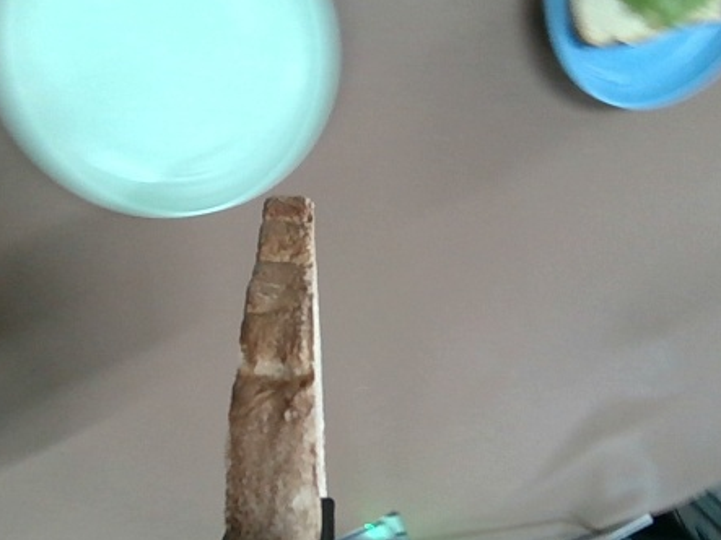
depth check: the slice at (275, 404) beyond the spot at (214, 363)? True or false?
False.
From this vantage point, how far off is the spot at (672, 503)? Answer in centimetres. Tell me briefly.
85.3 centimeters.
